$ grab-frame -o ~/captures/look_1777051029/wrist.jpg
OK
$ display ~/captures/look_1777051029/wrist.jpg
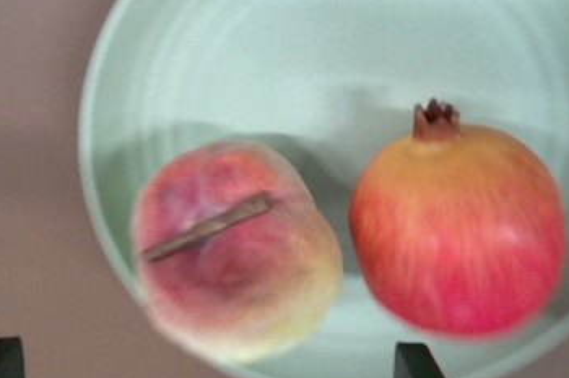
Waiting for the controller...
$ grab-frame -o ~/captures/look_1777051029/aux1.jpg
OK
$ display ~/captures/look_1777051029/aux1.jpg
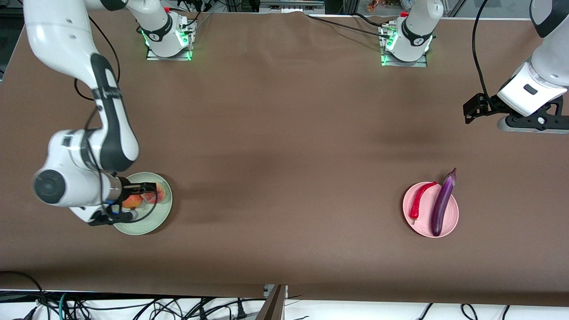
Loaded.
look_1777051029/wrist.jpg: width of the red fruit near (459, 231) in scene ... 7.7 cm
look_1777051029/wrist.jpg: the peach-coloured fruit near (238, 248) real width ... 6.8 cm
